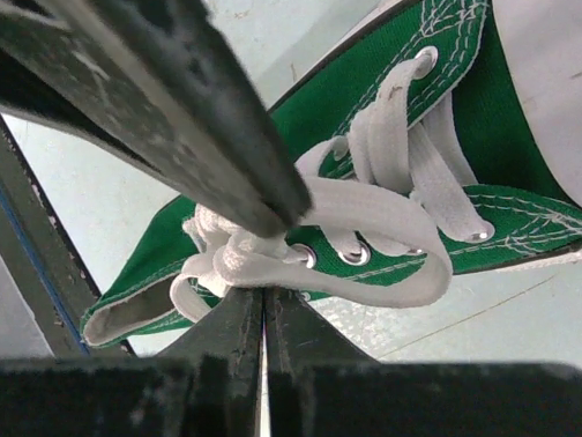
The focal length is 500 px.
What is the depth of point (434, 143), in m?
0.132
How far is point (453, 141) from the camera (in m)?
0.131
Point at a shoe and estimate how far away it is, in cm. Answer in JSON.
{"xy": [514, 128], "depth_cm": 12.0}
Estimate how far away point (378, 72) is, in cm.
15.0
